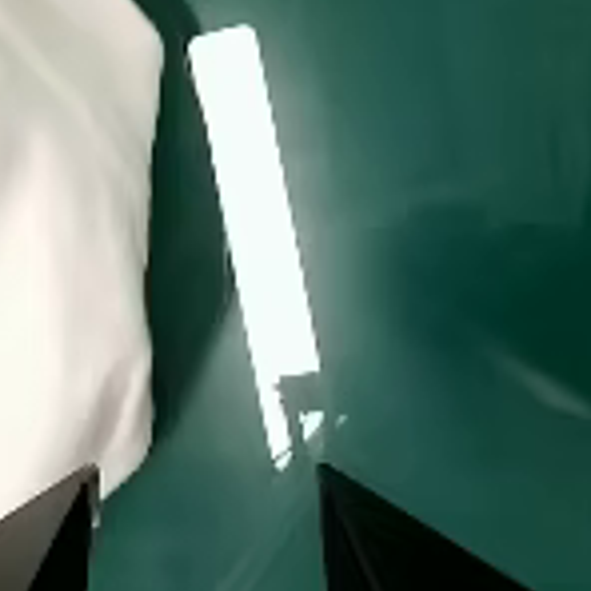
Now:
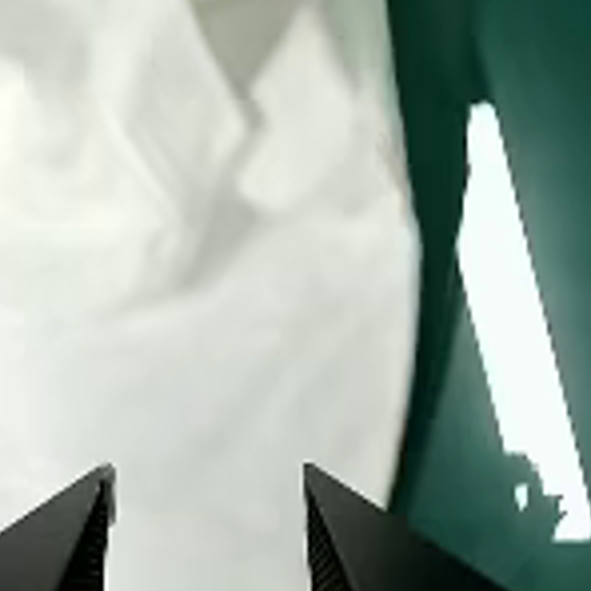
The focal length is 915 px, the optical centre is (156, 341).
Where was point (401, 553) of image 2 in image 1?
on the gripper
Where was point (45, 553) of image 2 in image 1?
on the gripper
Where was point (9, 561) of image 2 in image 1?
on the gripper
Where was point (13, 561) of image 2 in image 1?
on the gripper
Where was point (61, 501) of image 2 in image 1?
on the gripper
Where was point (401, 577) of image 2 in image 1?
on the gripper
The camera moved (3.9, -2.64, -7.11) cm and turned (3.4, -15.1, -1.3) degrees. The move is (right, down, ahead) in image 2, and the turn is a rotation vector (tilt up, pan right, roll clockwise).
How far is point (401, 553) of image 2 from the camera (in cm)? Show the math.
Same point in image 1: it moves with the camera, so can't triangulate
Depth ≈ 14.7 cm
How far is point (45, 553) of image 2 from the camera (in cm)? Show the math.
Same point in image 1: it moves with the camera, so can't triangulate
Depth ≈ 15.0 cm
